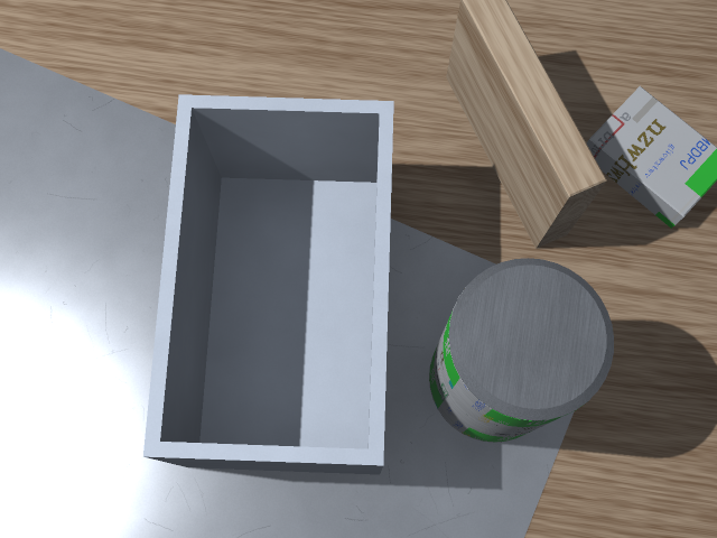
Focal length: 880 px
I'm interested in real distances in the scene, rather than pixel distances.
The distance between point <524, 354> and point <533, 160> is 12.2 centimetres.
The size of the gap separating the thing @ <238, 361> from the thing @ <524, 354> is 2.4 centimetres.
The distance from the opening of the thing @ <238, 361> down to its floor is 8.8 centimetres.
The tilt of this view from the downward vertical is 15°.
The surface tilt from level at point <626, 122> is 0°.
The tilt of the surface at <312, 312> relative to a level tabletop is 0°.
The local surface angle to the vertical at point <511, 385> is 90°.
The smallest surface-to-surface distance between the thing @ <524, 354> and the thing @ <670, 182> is 9.9 centimetres.
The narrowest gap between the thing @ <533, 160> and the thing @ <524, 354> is 4.4 centimetres.
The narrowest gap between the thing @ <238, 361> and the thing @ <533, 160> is 5.6 centimetres.
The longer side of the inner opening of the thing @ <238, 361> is 15.1 centimetres.
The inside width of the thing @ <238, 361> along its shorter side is 8.7 centimetres.
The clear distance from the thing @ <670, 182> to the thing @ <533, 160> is 2.9 centimetres.
